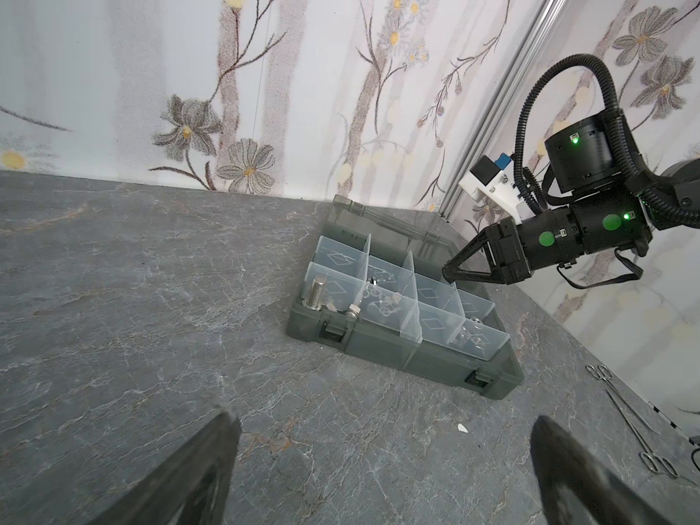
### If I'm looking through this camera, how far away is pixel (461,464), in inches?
11.2 inches

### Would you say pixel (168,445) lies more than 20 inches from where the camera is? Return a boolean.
false

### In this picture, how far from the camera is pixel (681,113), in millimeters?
483 millimeters

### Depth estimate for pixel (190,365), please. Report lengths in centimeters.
27.9 centimeters

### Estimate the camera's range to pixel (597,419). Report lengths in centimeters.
40.0 centimeters

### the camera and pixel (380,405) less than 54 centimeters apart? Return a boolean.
true

